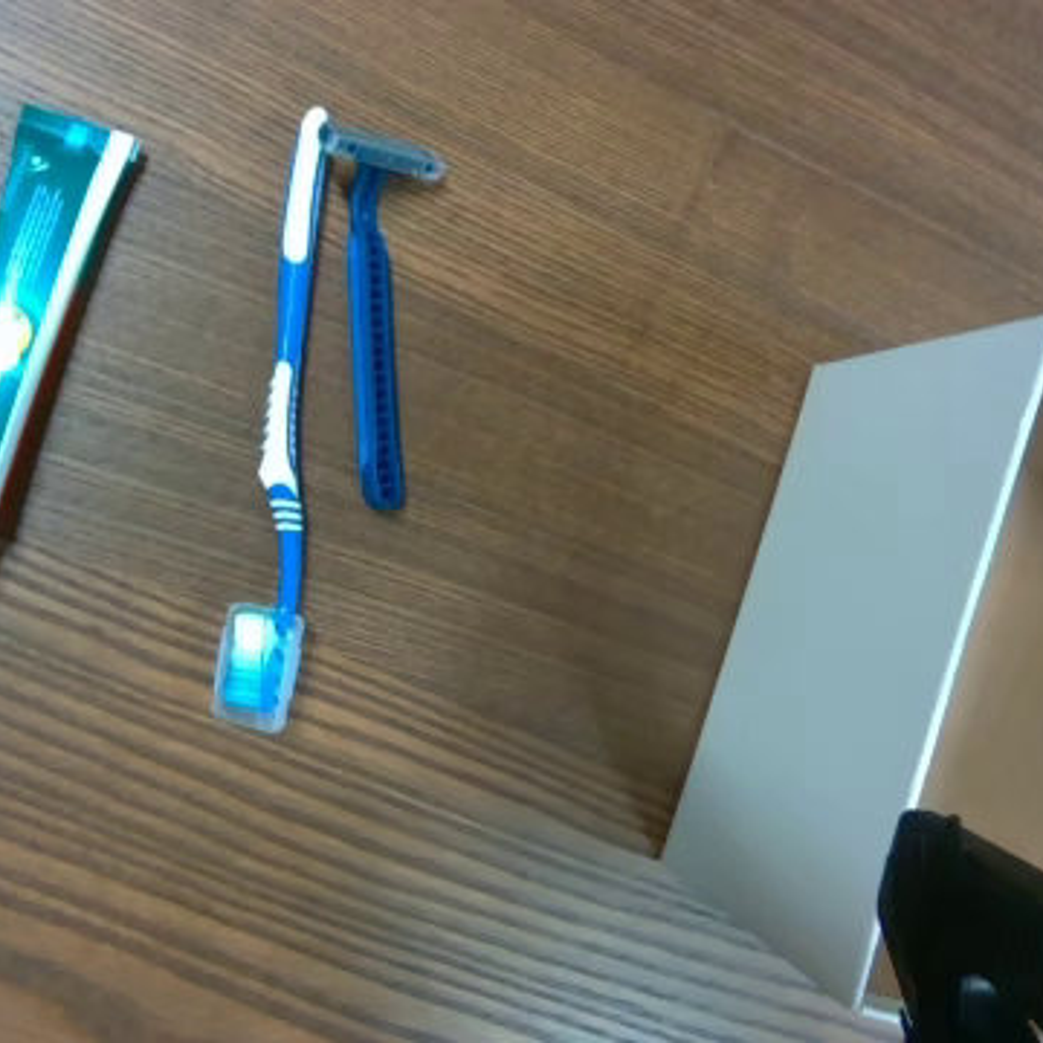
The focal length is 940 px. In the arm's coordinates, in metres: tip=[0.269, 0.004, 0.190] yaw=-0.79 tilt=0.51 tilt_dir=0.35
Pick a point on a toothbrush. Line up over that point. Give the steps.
Toothbrush: at (265, 635)
Spot straight below the gripper: (284, 636)
Offset right in the image ≈ -0.006 m
Offset up in the image ≈ 0.000 m
Image right, in the arm's axes = (cos(yaw), sin(yaw)) = (cos(-0.79), sin(-0.79)) = (0.704, -0.710)
Image up, in the arm's axes = (-sin(yaw), cos(yaw)) = (0.710, 0.704)
Move = offset right × image right + offset up × image up = -0.006 × (0.704, -0.710) + 0.000 × (0.710, 0.704) = (-0.004, 0.004) m
Target = tip + move = (0.269, 0.004) + (-0.004, 0.004) = (0.265, 0.008) m
Length of the move = √((-0.004)² + 0.004²) = 0.006 m
Lined up already (within 0.02 m)? 0.006 < 0.02, so yes
